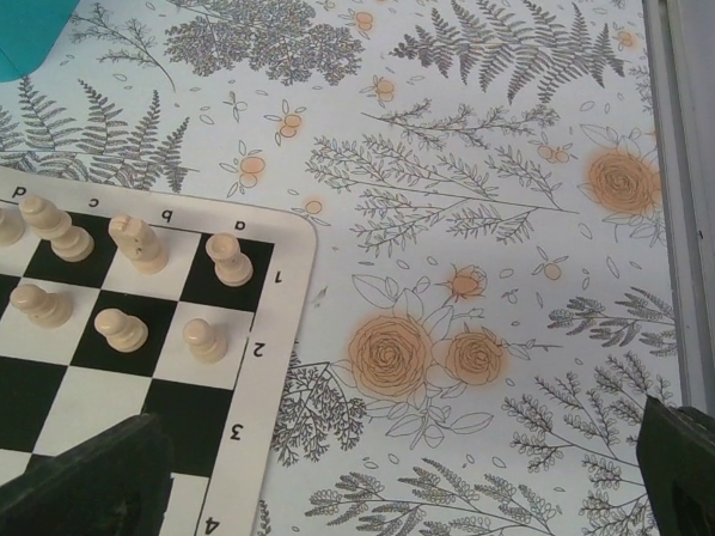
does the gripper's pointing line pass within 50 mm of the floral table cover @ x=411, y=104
yes
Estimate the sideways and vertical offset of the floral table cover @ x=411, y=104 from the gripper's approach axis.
left 0.5 cm / up 2.3 cm
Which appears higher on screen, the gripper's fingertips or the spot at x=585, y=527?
the gripper's fingertips
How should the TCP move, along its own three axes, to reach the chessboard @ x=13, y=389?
left 17.4 cm / down 7.4 cm / forward 9.8 cm
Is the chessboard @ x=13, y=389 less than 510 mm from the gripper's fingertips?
yes
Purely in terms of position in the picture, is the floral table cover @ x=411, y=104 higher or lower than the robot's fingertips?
higher
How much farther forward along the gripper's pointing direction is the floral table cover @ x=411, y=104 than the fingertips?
24.9 cm
